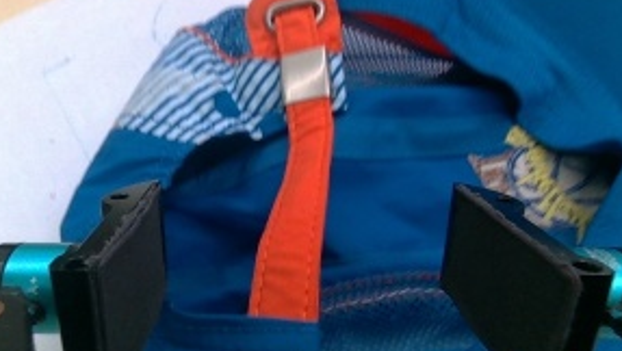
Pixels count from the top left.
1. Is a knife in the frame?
No
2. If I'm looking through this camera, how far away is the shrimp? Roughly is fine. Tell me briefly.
I don't see a shrimp.
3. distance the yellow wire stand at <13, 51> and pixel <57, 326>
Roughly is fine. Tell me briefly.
I can't find the yellow wire stand in this picture.
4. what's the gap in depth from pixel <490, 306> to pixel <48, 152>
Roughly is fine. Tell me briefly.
Roughly 9 cm.
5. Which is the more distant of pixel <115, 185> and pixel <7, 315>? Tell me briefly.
Pixel <115, 185> is farther.
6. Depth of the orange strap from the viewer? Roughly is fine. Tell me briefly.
Its depth is about 10 cm.
